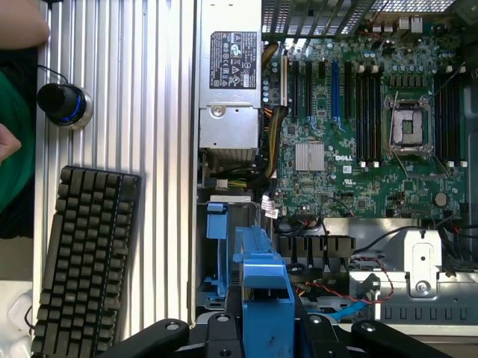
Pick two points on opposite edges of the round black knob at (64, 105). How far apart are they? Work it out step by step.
True span ~ 6.7 cm
Opposite edges: (64, 83), (64, 127)
Apparent span = 127 - 83 = 44 px
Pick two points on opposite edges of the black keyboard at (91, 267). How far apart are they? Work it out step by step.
True span ~ 12.1 cm
Opposite edges: (46, 260), (125, 273)
Apparent span = sqrt((125 - 46)**2 + (273 - 260)**2) = 80 px
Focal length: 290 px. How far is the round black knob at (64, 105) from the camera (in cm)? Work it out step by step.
Distance = focal length * true span / apparent span = 290 * 6.7 / 44 = 44.2 cm
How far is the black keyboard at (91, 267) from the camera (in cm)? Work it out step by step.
Distance = focal length * true span / apparent span = 290 * 12.1 / 80 = 43.9 cm
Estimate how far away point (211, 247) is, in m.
0.347
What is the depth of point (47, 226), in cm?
47.0
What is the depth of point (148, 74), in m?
0.482
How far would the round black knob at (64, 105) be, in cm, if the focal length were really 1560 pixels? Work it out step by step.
Distance = focal length * true span / apparent span = 1560 * 6.7 / 44 = 237.5 cm
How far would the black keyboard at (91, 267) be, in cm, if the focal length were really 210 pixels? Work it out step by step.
Distance = focal length * true span / apparent span = 210 * 12.1 / 80 = 31.8 cm
